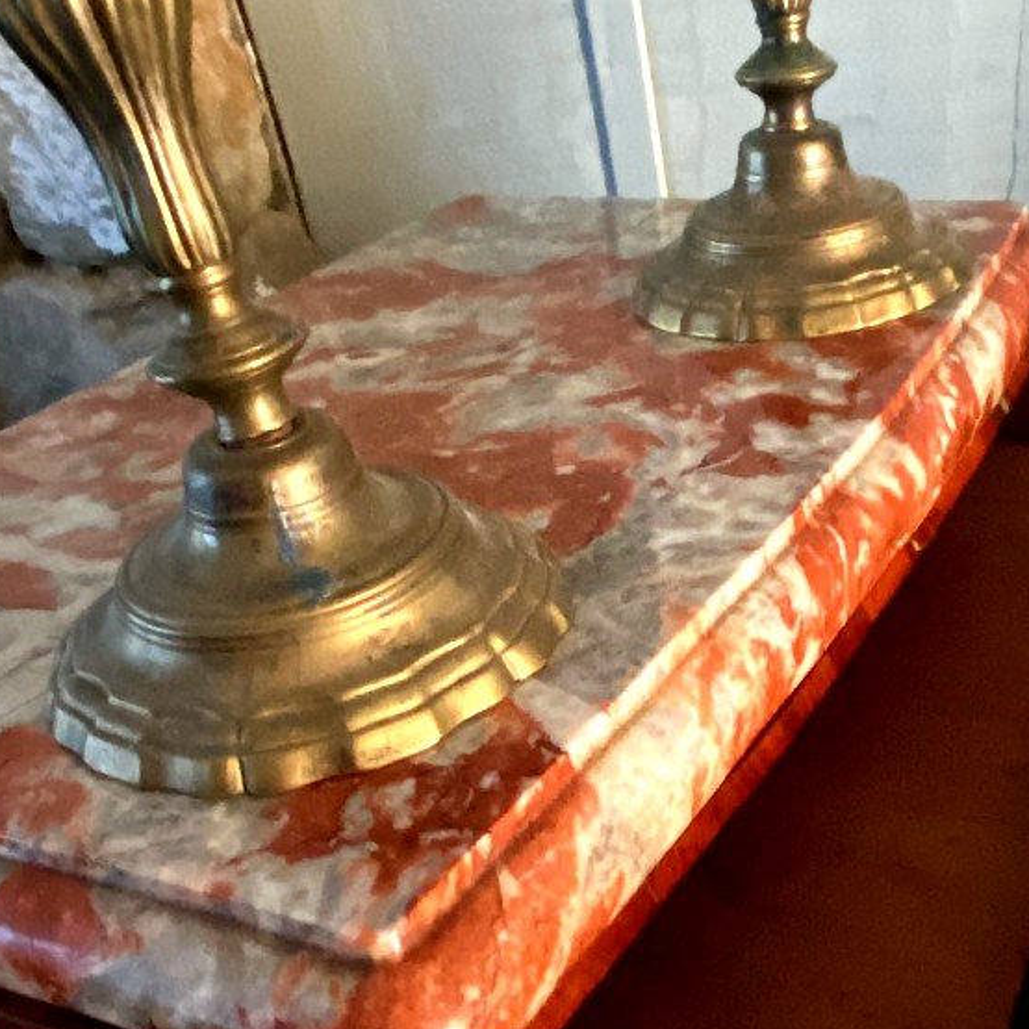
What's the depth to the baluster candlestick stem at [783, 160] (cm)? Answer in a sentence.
The baluster candlestick stem at [783, 160] lies at roughly 63.7 cm from the camera.
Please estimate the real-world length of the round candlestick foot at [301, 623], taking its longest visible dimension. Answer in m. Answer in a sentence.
Measured along its longest side, the round candlestick foot at [301, 623] is about 0.125 m.
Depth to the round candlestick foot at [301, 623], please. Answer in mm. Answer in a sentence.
In camera coordinates, the round candlestick foot at [301, 623] has a depth of 443 mm.
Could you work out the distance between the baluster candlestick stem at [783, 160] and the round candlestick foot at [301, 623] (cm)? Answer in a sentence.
The baluster candlestick stem at [783, 160] and the round candlestick foot at [301, 623] sit about 27.7 cm from each other.
